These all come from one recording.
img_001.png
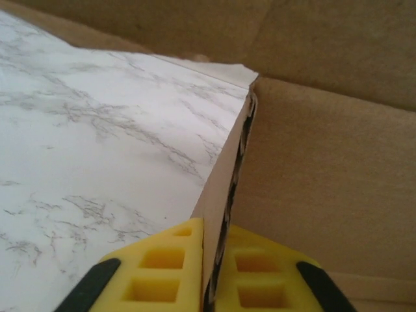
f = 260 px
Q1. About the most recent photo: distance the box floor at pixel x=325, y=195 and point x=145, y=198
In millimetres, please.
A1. roughly 199 millimeters

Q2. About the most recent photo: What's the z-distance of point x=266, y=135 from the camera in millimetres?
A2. roughly 79 millimeters

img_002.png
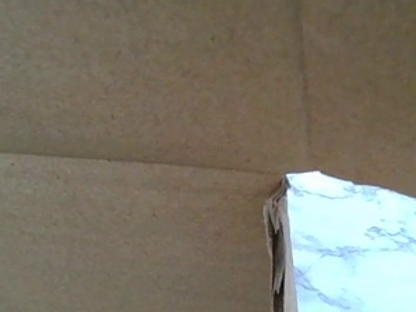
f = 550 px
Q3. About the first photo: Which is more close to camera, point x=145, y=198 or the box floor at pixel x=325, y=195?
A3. the box floor at pixel x=325, y=195

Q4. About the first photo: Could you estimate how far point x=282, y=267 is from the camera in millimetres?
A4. roughly 62 millimeters

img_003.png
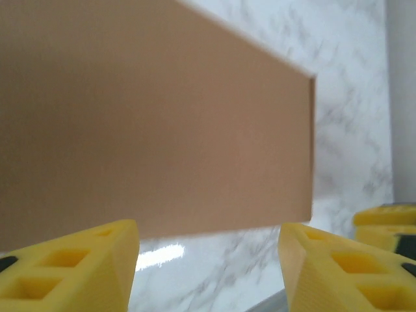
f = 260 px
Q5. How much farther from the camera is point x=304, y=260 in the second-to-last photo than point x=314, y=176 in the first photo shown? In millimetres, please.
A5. 246 millimeters

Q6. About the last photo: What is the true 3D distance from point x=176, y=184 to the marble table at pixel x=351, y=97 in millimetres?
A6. roughly 416 millimeters

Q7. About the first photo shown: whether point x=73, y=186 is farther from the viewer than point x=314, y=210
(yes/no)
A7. yes

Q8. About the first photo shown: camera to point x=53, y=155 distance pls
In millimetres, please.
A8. roughly 262 millimeters

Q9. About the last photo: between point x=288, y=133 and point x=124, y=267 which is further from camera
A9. point x=288, y=133

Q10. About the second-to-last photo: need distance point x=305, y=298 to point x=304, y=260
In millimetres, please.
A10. roughly 28 millimeters

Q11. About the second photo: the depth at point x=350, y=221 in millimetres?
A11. roughly 361 millimeters

